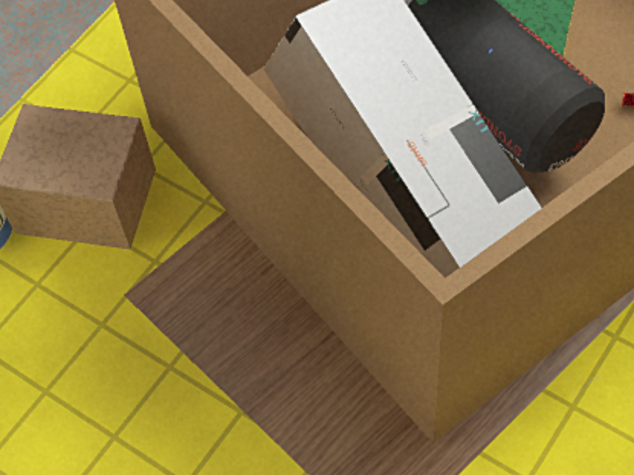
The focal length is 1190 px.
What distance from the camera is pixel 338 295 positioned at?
68.4cm

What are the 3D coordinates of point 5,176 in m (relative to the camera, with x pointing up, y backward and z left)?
(0.038, -0.742, 0.194)

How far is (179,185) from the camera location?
802 millimetres

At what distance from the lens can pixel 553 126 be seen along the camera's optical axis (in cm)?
70.4

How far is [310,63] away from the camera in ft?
2.24

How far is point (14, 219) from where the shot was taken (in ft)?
2.53

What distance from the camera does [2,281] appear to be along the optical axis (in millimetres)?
770

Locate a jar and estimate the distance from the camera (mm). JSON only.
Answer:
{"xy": [511, 77], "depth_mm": 718}

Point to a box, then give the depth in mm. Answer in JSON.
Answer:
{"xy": [75, 176], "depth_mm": 738}

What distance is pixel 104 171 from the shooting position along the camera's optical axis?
2.425 feet

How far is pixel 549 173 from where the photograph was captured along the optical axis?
786 millimetres
